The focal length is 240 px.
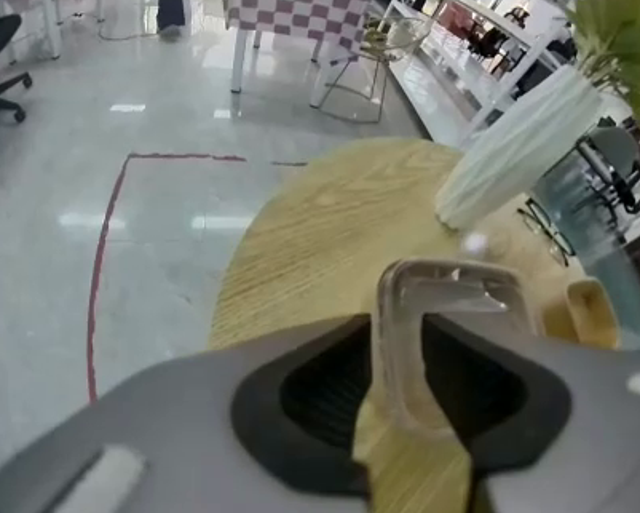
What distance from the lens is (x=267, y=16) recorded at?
2.820 ft

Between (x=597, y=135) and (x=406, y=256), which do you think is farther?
(x=597, y=135)

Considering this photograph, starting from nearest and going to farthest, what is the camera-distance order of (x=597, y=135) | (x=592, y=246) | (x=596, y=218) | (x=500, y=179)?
(x=500, y=179), (x=597, y=135), (x=592, y=246), (x=596, y=218)

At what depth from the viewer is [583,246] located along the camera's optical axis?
4.041ft

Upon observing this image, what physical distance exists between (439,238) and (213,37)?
237.8 centimetres

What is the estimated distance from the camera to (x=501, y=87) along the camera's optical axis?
79.0 cm

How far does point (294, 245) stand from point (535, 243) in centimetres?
38.2

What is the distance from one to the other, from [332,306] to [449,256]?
147 millimetres

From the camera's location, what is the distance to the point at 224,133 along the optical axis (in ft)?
3.780

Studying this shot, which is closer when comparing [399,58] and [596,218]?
[399,58]

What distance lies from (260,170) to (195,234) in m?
0.416

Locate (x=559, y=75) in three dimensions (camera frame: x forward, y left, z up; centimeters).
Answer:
(9.2, -18.6, 13.8)

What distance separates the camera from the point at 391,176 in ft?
0.908

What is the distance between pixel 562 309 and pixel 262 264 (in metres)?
0.343

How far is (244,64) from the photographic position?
1.419 meters

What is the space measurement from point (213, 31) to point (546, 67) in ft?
9.264

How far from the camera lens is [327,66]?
1.127 meters

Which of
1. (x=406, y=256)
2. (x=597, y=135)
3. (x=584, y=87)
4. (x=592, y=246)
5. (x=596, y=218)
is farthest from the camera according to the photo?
(x=596, y=218)

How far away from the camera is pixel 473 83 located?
958 millimetres

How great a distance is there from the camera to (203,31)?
1503mm

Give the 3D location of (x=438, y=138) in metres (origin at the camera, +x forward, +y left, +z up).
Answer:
(1.353, -0.782, 0.793)

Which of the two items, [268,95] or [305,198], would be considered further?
[268,95]

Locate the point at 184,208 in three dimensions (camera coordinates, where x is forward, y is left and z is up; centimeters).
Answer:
(96.3, 55.7, 16.9)
